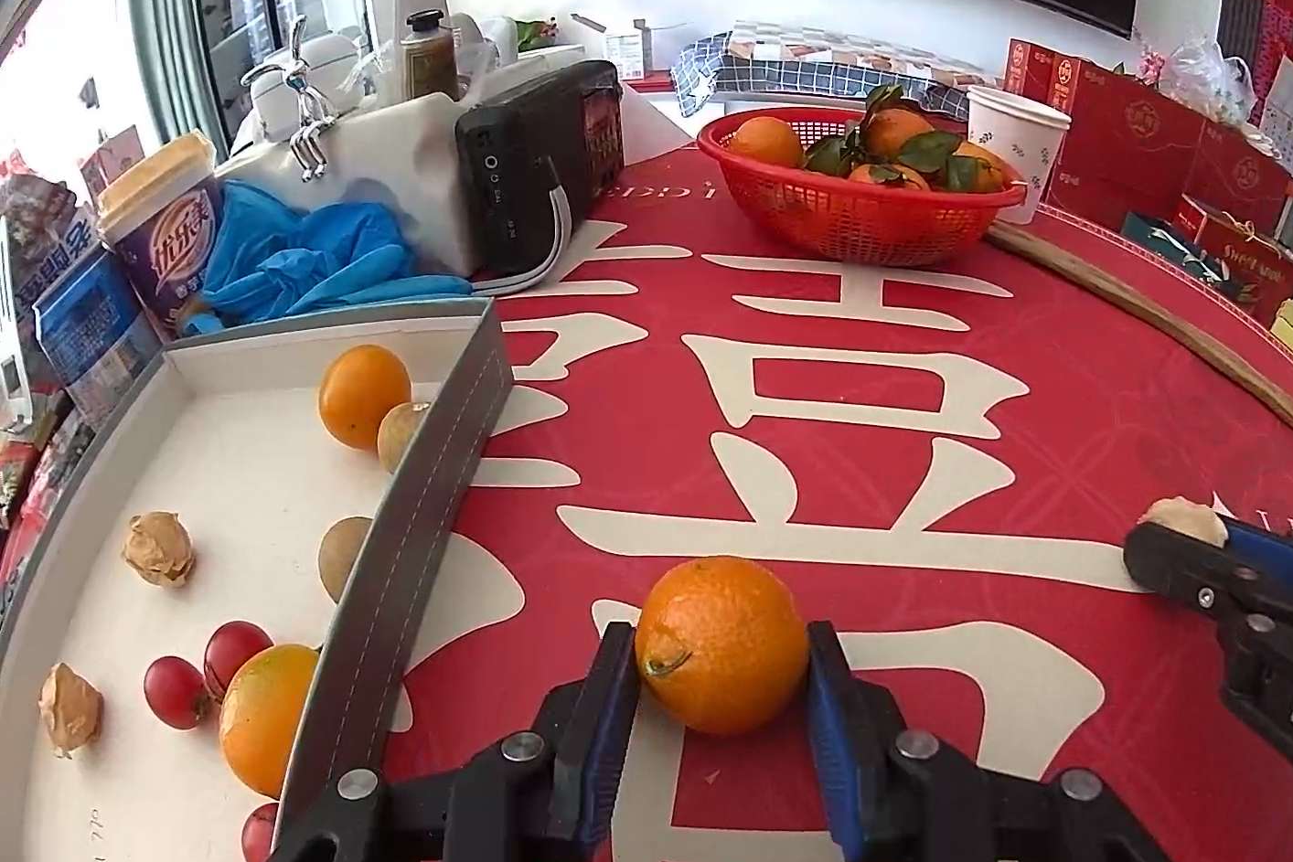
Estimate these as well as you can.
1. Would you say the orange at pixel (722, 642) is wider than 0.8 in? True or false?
true
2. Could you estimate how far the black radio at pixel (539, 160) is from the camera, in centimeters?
roughly 19.1 cm
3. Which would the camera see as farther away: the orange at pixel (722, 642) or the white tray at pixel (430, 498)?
the white tray
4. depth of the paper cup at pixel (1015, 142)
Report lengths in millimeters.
roughly 256 mm
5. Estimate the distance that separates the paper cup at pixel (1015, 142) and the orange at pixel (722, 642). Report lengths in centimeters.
roughly 34.4 cm
